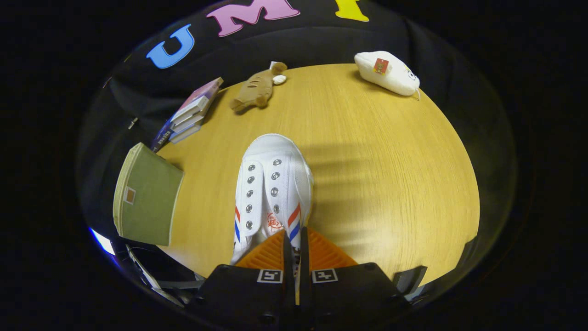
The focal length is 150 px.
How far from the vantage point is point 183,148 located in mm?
424

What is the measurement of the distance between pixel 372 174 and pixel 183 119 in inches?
23.03

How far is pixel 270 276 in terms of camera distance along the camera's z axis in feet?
0.205

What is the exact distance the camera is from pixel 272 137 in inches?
6.82

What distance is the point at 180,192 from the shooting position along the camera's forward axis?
1.050 ft

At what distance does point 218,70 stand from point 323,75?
514mm

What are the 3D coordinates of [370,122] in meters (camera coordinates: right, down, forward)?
(0.148, -0.115, 0.267)

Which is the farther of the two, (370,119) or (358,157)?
(370,119)

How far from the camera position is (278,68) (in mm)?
389

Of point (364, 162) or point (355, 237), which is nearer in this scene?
point (355, 237)

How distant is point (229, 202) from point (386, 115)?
38.4cm

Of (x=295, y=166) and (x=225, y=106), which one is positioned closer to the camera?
(x=295, y=166)

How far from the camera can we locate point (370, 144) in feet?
0.800

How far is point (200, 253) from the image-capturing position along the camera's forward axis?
0.727 feet

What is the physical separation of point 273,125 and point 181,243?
0.408 m

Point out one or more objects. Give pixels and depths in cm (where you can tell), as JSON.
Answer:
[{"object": "white plush toy", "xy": [388, 72], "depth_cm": 23.0}, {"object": "brown plush toy", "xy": [257, 88], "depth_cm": 35.8}, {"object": "white canvas shoe", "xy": [272, 184], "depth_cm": 14.0}, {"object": "olive-green storage box", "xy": [147, 202]}, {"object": "wooden table", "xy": [376, 174], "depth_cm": 21.6}]

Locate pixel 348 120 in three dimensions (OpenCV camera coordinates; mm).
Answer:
(104, -120, 283)

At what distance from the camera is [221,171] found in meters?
0.309
